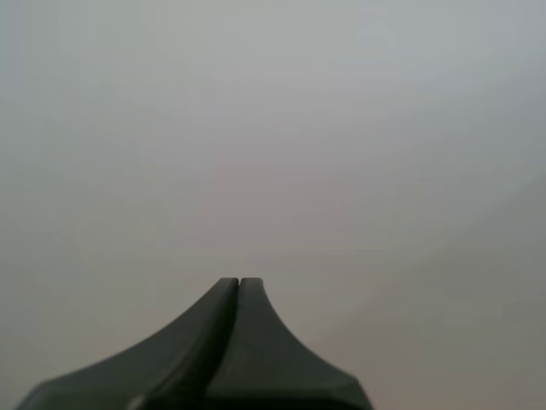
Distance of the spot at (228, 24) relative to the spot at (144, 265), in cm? 32.1 centimetres
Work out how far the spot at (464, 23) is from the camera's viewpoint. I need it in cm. 38.7 centimetres
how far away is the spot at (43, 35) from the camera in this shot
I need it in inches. 16.7 inches
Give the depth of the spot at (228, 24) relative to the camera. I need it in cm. 40.4 centimetres
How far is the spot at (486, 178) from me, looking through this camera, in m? 0.416 metres
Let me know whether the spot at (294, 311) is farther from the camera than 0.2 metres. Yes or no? Yes
